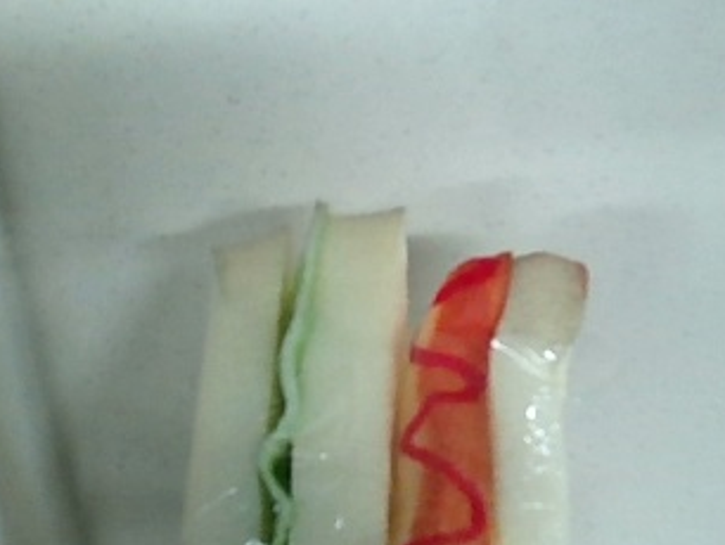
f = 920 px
range to pixel (709, 242):
168 millimetres.
farther of pixel (167, 129) and pixel (626, 432):
Pixel (626, 432).
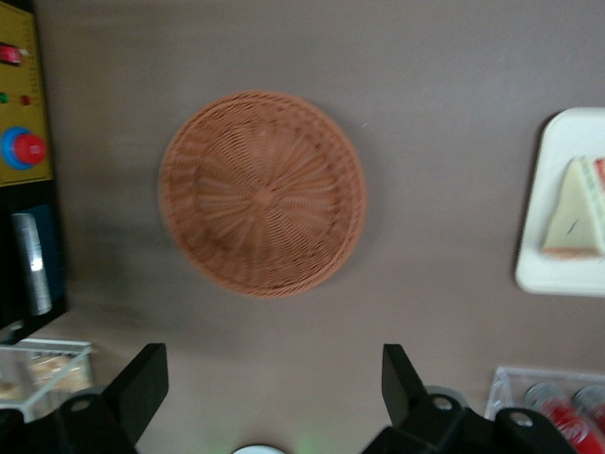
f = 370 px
range to the tray seen at (557, 273):
549 millimetres.
farther of pixel (138, 385) and pixel (118, 119):
Pixel (118, 119).
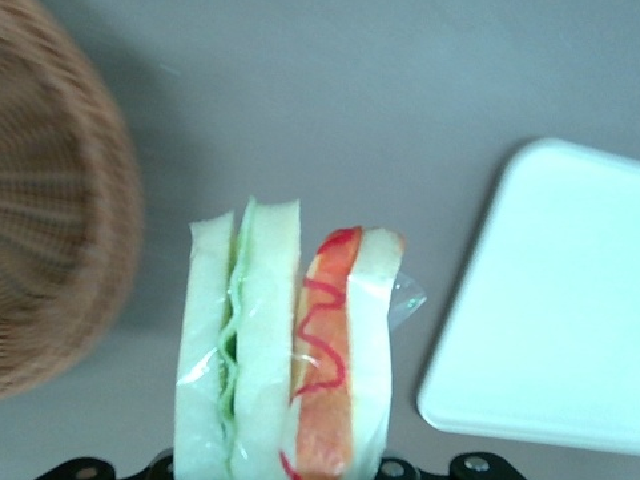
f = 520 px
range to the sandwich seen at (285, 370):
104 millimetres.
farther of the tray seen at (607, 317) and pixel (309, 96):
The tray seen at (607, 317).
